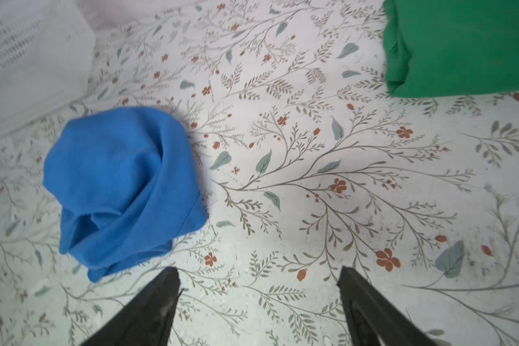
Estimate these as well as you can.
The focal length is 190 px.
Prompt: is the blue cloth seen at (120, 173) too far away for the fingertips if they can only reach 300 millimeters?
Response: No

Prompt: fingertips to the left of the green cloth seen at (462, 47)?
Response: Yes

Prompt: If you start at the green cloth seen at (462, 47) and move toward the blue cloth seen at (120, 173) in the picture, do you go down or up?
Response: Down

